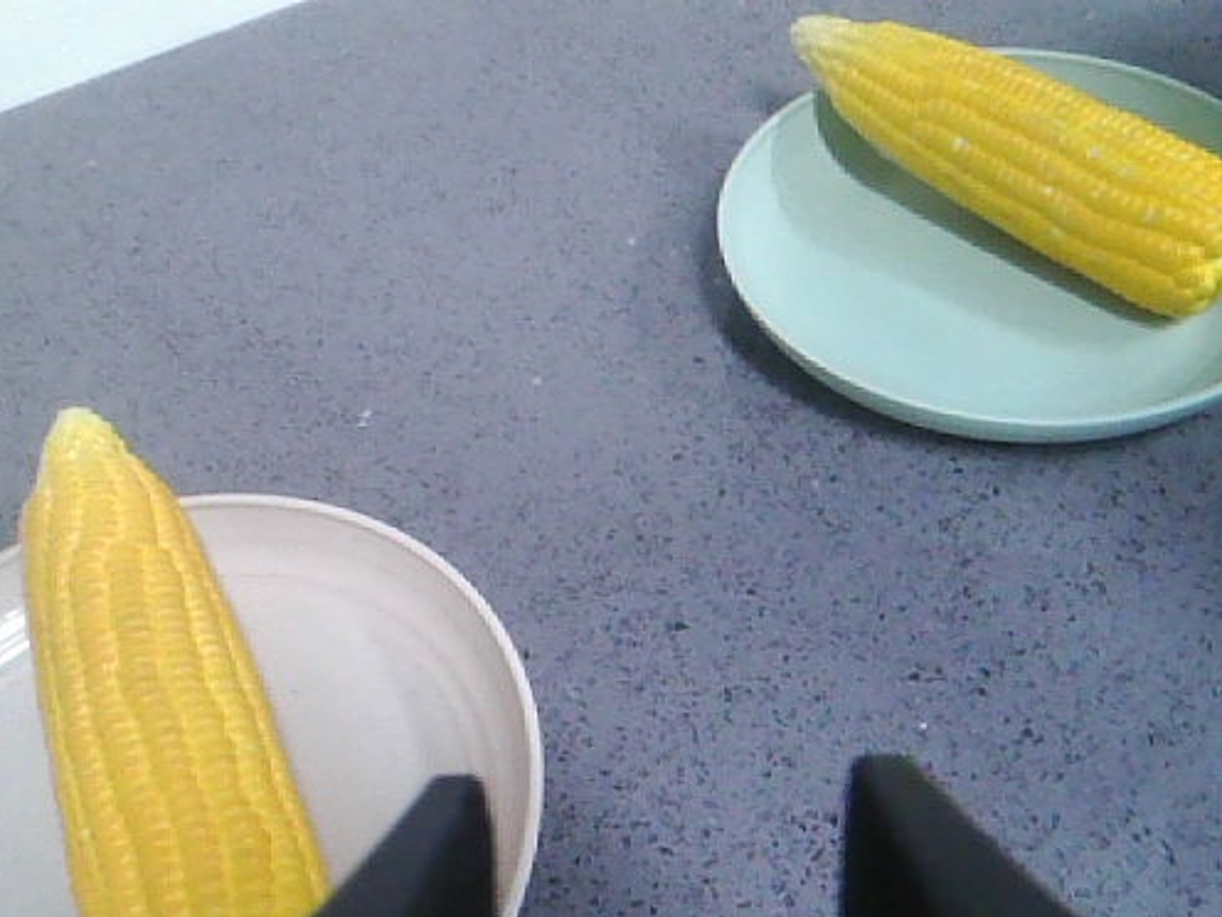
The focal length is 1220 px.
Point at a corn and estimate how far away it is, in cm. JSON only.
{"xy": [1072, 173], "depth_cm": 37.8}
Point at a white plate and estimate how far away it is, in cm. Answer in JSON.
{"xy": [392, 671], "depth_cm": 32.2}
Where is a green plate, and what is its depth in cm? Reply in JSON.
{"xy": [915, 309], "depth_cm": 39.9}
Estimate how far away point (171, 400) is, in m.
0.41
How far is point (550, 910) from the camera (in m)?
0.29
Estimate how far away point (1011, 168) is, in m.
0.39
